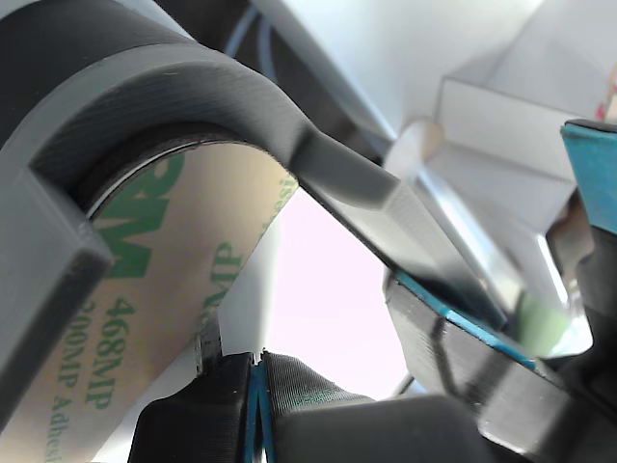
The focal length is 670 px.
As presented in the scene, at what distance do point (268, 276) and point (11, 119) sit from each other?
0.183ft

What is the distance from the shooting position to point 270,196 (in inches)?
4.33

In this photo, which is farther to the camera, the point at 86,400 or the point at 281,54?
the point at 281,54

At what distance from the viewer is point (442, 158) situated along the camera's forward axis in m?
0.324

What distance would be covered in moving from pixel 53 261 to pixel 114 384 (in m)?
0.041

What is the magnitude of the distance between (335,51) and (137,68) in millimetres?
169

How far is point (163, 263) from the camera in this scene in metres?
0.101

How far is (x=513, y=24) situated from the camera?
32.1 centimetres

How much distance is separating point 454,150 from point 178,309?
0.780ft

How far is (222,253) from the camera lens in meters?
0.109

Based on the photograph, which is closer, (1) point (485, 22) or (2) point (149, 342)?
(2) point (149, 342)

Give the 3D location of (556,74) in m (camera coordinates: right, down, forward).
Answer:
(0.121, -0.088, 0.309)

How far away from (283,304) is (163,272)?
3.4 centimetres

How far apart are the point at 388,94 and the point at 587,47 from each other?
11.9 centimetres

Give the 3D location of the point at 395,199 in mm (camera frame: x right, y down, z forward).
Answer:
(13, -8, 109)

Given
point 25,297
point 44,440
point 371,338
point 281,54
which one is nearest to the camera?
point 25,297

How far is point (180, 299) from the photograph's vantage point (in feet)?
0.355

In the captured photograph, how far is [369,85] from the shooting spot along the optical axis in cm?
27.2

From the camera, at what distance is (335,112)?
294 mm

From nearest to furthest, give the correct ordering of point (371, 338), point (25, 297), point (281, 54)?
point (25, 297) → point (371, 338) → point (281, 54)

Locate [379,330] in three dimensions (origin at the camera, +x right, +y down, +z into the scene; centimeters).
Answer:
(1.5, 2.1, 16.4)

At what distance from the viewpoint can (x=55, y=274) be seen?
7.2 centimetres

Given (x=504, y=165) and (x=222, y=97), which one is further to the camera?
(x=504, y=165)
